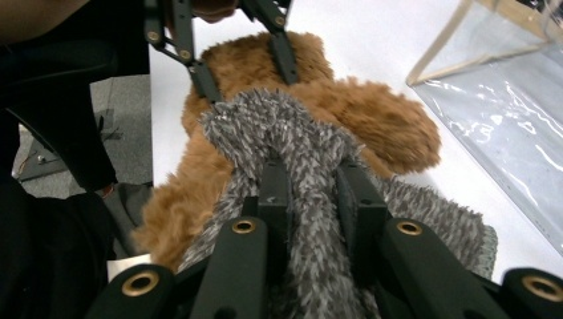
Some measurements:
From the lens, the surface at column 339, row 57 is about 387 millimeters away.
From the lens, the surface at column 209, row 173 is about 139 millimeters away.
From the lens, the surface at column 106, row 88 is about 1558 millimeters away.
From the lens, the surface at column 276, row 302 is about 70 millimeters away.
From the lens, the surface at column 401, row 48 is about 389 millimeters away.
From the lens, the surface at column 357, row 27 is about 431 millimeters away.
